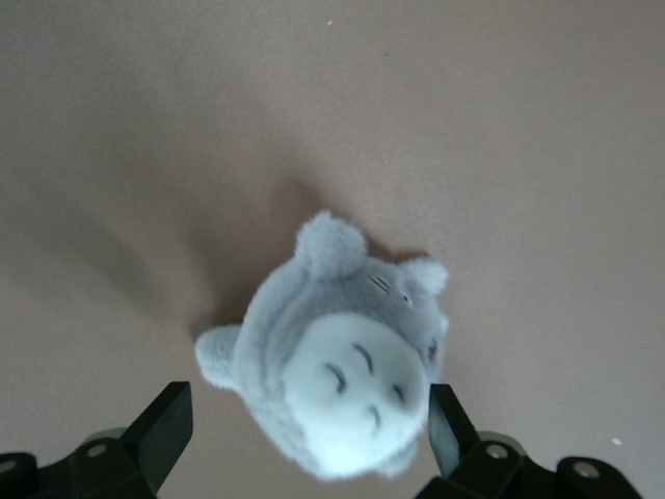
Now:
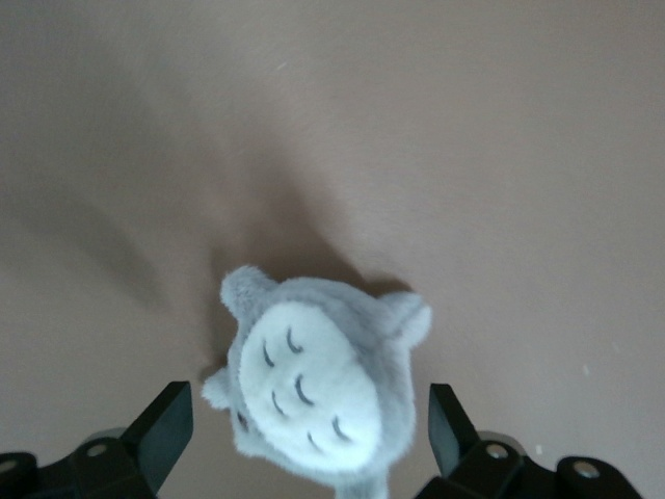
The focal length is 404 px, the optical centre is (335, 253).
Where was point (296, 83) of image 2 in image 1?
[351, 38]
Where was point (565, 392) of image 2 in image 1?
[648, 383]
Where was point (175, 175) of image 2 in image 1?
[222, 145]
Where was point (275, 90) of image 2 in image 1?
[328, 47]
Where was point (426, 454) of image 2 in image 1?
hidden
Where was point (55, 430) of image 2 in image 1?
[104, 420]
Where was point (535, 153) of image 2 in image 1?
[618, 109]
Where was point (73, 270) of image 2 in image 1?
[118, 251]
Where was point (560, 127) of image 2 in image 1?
[650, 77]
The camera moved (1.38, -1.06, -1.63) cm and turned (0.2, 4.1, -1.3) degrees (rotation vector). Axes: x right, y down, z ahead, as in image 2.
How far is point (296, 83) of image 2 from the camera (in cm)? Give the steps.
Match in image 1: (351, 38)
Lens distortion: small
Corrected for the turn = (351, 38) rotated by (-0.2, -4.1, 1.3) degrees = (327, 40)
Parallax in y = 40 - 83 = -43 px
Pixels from centre = 40 - 253 = -213 px
Depth = (focal length * move down - pixels from centre * move ahead) / parallax = (404 * (-1.06) - (-213) * (-1.63)) / (-43) = (-428.24 - 347.19) / (-43) = -775.43 / (-43) = 18.0 cm
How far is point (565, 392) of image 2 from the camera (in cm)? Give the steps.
Match in image 1: (648, 383)
Lens distortion: small
Corrected for the turn = (648, 383) rotated by (-0.2, -4.1, 1.3) degrees = (602, 384)
Parallax in x = 602 - 565 = 37 px
Pixels from centre = 602 - 335 = 267 px
Depth = (focal length * move right - pixels from centre * move ahead) / parallax = (404 * 1.38 - 267 * (-1.63)) / 37 = (557.52 - (-435.21)) / 37 = 992.73 / 37 = 26.8 cm
